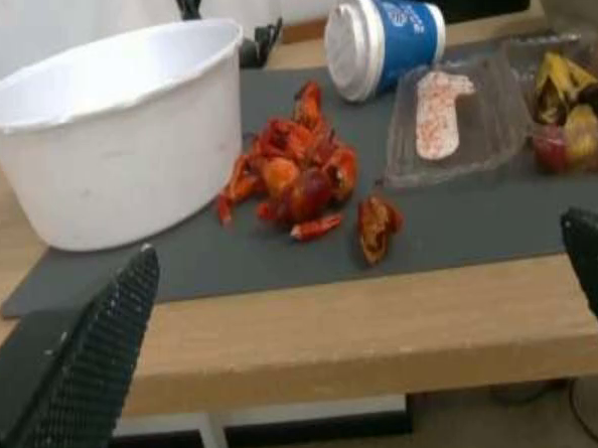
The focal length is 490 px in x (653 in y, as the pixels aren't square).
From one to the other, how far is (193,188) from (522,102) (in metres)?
0.25

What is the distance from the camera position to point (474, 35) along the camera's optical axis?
0.64 metres

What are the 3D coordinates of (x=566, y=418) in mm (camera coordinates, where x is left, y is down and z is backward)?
(-665, 362, -1213)

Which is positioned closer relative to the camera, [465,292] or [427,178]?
[465,292]

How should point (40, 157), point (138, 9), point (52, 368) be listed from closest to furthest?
point (52, 368) < point (40, 157) < point (138, 9)

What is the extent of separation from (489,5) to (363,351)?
0.57 meters

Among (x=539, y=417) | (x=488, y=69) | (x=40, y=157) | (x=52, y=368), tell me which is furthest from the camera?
(x=539, y=417)

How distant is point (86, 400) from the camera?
9.1cm

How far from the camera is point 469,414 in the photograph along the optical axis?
4.138 feet

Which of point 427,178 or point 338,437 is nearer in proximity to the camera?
point 427,178

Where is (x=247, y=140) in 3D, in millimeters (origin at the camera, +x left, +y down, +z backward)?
(51, -62, -493)

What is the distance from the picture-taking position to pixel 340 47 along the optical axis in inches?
19.74

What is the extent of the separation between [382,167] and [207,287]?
0.16 meters

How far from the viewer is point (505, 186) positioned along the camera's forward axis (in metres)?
0.34

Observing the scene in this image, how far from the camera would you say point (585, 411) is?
4.003 ft

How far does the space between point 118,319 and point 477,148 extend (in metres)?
0.33

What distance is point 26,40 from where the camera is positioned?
883 millimetres

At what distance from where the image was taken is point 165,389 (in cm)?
27.5

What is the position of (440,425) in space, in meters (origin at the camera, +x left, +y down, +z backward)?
(-0.359, 0.382, -1.249)

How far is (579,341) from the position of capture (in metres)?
0.23

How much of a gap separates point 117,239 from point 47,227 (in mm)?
55

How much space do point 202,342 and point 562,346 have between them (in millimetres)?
189

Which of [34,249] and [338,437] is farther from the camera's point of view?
[338,437]
